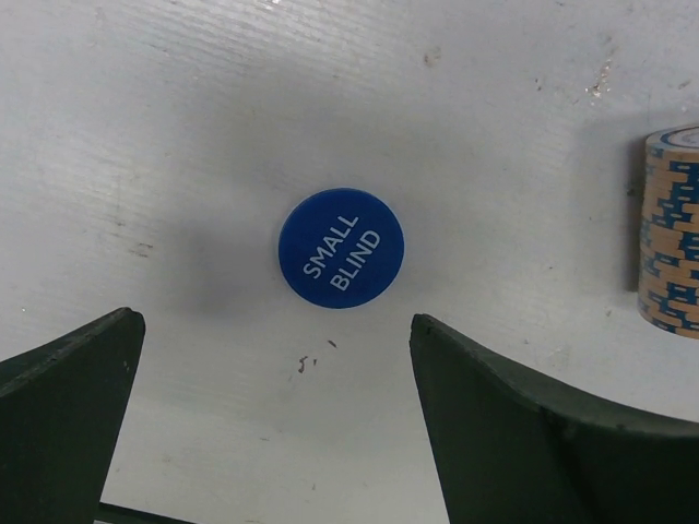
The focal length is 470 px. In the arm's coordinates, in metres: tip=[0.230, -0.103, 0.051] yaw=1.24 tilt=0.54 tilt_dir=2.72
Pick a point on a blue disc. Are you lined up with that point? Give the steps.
Blue disc: at (342, 240)
Going straight down, the gripper lands at: (272, 272)
Error right in the image ≈ 0.027 m
Error up in the image ≈ 0.014 m
Image right, in the arm's axes = (cos(yaw), sin(yaw)) = (cos(1.24), sin(1.24)) = (0.325, 0.946)
Image up, in the arm's axes = (-sin(yaw), cos(yaw)) = (-0.946, 0.325)
Move = error right × image right + error up × image up = 0.027 × (0.325, 0.946) + 0.014 × (-0.946, 0.325) = (-0.004, 0.030) m
Goal = tip + move = (0.230, -0.103) + (-0.004, 0.030) = (0.226, -0.073) m
Length of the move = √((-0.004)² + 0.030²) = 0.030 m
Lined up (within 0.02 m)? 0.030 ≥ 0.02, so no
